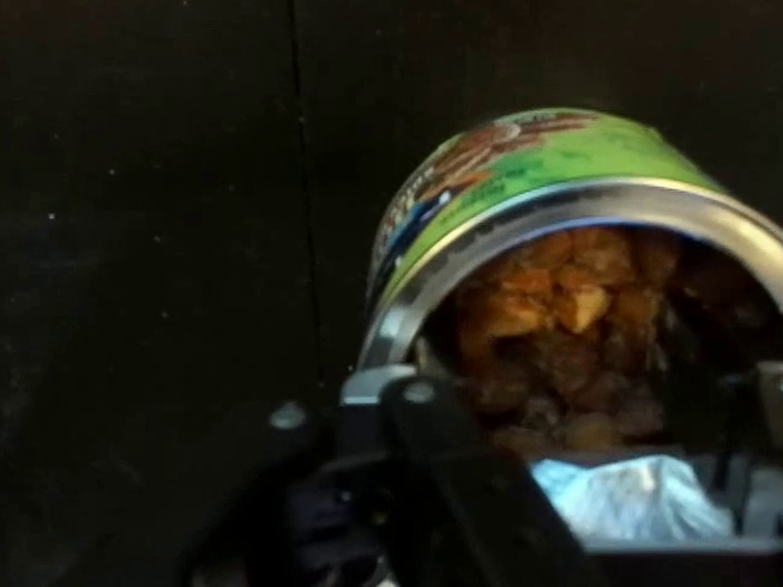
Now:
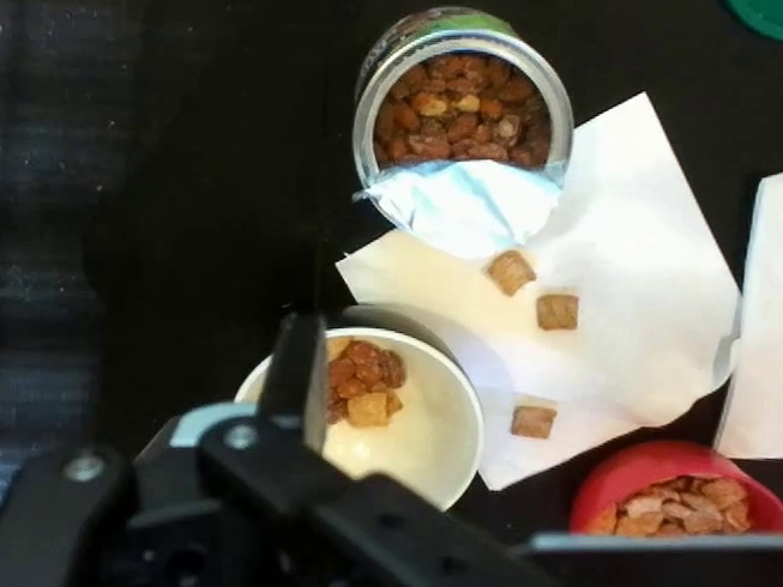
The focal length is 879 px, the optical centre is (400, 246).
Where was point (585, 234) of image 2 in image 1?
out of view
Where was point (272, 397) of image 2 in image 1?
on the gripper
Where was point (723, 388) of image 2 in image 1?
out of view
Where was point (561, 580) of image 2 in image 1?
on the gripper
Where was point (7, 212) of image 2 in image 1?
out of view
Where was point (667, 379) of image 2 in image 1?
out of view
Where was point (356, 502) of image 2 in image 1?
on the gripper
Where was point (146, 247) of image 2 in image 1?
[38, 580]
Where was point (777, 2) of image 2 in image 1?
out of view
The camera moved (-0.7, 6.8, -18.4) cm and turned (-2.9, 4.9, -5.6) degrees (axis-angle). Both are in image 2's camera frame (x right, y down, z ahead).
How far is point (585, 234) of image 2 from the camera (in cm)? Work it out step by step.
In image 1: out of view, so can't triangulate
Depth by eye: about 42.6 cm
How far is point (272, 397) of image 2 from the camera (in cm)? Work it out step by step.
In image 1: it moves with the camera, so can't triangulate
Depth by eye: about 12.8 cm
